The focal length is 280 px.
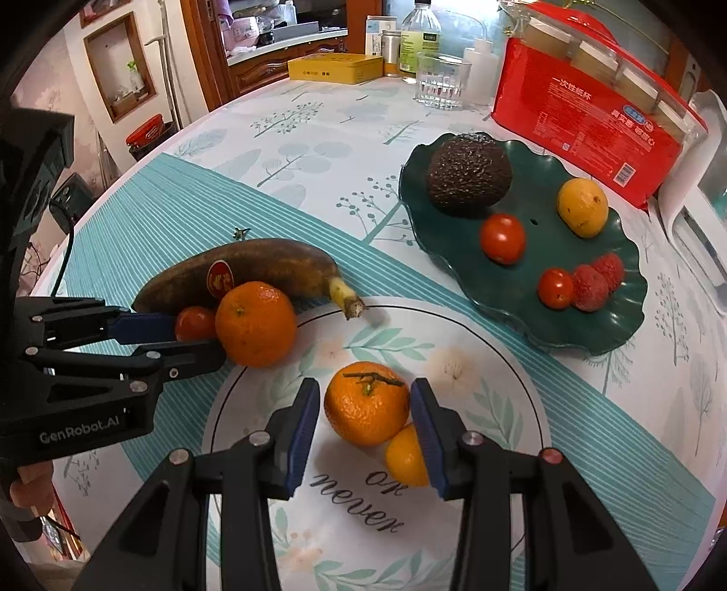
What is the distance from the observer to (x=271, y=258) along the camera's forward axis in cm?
14.8

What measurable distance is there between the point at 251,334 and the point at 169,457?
0.075 m

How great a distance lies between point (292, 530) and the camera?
11.0cm

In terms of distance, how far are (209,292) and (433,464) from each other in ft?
0.487

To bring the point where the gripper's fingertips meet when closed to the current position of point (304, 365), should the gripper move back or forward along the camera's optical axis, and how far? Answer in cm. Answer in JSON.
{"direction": "forward", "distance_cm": 2.4}

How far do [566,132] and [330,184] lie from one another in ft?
1.096

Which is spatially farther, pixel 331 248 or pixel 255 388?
pixel 331 248

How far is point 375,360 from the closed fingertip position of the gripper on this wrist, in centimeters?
2.8

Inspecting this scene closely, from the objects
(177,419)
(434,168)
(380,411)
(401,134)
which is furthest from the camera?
(401,134)

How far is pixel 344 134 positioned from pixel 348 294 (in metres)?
0.241

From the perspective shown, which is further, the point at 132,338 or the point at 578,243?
the point at 578,243

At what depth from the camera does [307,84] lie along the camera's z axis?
0.395m

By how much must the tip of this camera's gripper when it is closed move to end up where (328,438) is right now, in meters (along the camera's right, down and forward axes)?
(-0.020, 0.029, 0.006)

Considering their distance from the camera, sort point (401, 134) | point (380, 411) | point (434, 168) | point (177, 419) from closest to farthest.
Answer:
point (380, 411) < point (177, 419) < point (434, 168) < point (401, 134)

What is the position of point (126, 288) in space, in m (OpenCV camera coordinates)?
(-0.214, -0.022, 0.181)

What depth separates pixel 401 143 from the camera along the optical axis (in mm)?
264

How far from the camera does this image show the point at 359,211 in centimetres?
20.9

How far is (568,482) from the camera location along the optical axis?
51 mm

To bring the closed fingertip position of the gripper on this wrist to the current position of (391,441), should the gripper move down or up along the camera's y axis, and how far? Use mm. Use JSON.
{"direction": "down", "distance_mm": 22}

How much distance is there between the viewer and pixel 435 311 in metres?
0.168

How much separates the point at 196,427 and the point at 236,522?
0.383ft

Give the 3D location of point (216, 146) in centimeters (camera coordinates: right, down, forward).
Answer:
(-19.8, -22.2, 28.3)

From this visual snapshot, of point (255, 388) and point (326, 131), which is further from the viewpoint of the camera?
point (326, 131)

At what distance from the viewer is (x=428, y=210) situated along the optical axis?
19.0cm

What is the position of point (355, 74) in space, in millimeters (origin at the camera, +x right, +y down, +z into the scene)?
(-17, -431, 366)

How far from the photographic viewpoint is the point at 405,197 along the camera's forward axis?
18.2 cm

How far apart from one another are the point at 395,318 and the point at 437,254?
0.046 meters
